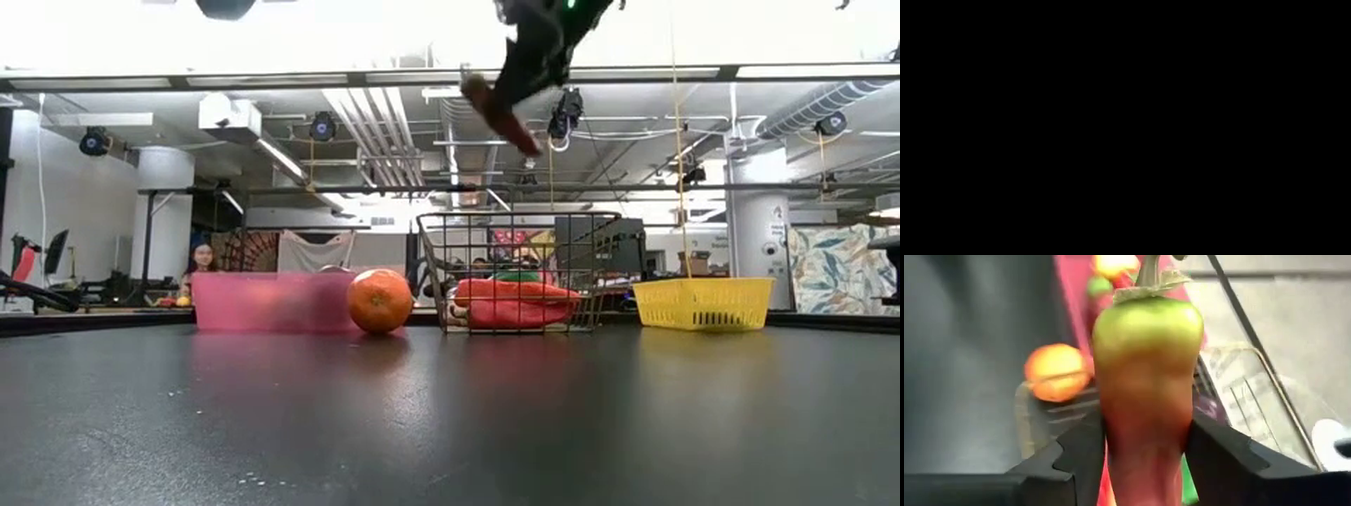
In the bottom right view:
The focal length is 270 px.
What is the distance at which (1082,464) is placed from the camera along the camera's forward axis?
6.6 cm

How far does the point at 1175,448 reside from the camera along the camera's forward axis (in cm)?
9.6

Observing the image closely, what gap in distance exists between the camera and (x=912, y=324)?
1.160 feet

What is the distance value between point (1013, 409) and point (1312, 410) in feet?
5.83

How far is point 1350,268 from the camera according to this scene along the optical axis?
2399mm

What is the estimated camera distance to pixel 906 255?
1.288 ft

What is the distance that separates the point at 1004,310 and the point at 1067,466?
1.311ft

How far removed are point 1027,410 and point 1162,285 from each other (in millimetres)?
310

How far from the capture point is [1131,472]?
0.327ft

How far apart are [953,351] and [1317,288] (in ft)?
8.65

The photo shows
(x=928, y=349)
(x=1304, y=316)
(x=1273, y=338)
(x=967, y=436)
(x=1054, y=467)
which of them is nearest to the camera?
(x=1054, y=467)

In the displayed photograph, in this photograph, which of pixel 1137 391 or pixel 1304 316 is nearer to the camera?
pixel 1137 391

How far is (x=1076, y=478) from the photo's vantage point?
61 mm

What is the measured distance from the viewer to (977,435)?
1.057ft

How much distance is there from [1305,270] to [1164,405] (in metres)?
2.75

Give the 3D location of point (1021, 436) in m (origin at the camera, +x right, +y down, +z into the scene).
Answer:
(-0.134, 0.070, 0.336)

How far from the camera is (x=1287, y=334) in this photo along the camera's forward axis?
71.91 inches

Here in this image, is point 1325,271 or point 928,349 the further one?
point 1325,271

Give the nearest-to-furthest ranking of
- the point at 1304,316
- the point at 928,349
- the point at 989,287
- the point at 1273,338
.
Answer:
1. the point at 928,349
2. the point at 989,287
3. the point at 1273,338
4. the point at 1304,316

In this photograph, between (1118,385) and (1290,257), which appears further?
(1290,257)

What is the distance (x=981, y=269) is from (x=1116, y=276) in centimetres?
21.6

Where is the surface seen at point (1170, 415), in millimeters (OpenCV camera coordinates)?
(14, 12, 90)

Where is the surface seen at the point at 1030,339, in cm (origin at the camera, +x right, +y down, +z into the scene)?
(-14.3, -6.1, 39.2)
